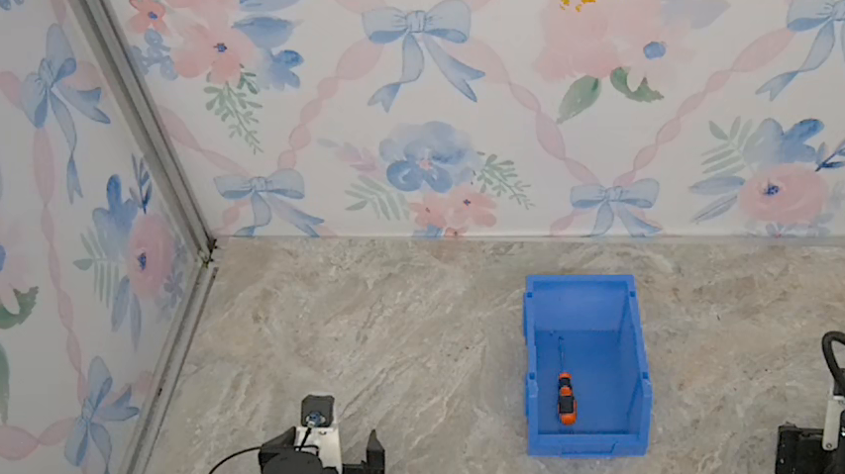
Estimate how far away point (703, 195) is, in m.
1.19
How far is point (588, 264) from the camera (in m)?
1.20
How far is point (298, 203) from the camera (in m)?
1.20
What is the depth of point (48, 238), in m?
0.86
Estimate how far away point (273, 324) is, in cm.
112.7
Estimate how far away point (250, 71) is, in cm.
102.5
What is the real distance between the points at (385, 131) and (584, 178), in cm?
31.5
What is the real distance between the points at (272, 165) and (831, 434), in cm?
87.9
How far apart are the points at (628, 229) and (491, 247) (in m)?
0.23
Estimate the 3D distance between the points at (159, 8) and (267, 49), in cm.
13.6
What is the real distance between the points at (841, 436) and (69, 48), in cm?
99.9
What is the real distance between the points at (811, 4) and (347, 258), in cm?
76.4
